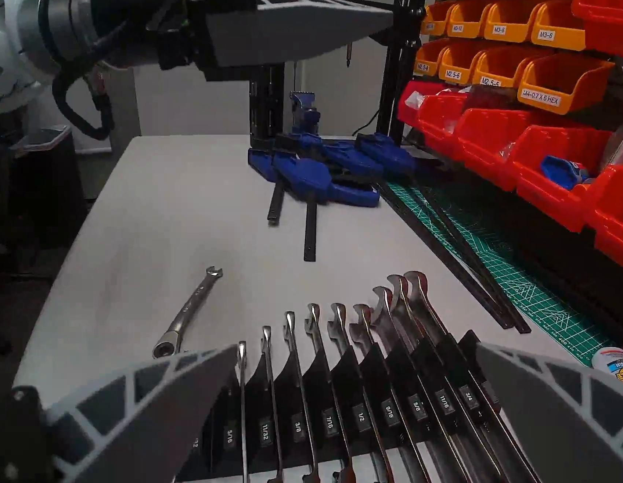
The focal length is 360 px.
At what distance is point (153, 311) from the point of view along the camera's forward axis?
0.306m

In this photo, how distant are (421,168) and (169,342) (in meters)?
0.471

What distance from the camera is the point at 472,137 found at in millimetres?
423

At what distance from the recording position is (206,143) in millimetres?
738

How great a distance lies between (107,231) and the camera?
420mm

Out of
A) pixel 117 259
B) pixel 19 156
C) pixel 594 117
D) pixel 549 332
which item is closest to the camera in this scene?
pixel 549 332

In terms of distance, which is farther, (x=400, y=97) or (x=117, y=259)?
(x=400, y=97)

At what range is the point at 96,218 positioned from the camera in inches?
17.53

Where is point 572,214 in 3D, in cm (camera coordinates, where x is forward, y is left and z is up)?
(28.2, -23.0, 2.5)

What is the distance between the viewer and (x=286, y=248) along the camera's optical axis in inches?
15.83

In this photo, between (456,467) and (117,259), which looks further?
(117,259)

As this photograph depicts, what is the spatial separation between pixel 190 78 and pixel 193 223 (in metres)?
1.867

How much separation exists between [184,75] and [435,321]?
7.011 feet

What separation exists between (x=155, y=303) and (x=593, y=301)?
1.372 feet

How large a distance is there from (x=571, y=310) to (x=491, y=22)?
42.6 cm

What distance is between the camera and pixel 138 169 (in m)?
0.597

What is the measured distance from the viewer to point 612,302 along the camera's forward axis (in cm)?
32.8

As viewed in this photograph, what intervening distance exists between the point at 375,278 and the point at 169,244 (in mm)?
227

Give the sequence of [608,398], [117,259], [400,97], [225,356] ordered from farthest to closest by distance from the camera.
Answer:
[400,97] → [117,259] → [225,356] → [608,398]

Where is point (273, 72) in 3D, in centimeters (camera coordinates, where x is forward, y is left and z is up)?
(64.3, 7.1, 30.4)

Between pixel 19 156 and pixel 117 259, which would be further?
pixel 19 156

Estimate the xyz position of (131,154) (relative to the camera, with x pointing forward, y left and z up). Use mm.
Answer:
(663, 332, 160)

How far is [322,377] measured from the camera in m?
0.224
